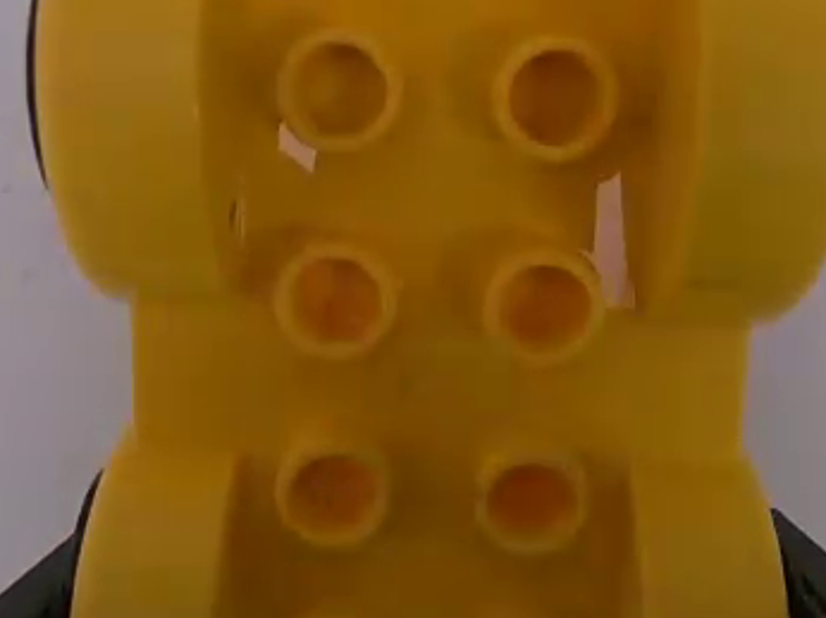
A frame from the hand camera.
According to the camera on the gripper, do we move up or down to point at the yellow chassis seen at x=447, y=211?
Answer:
up
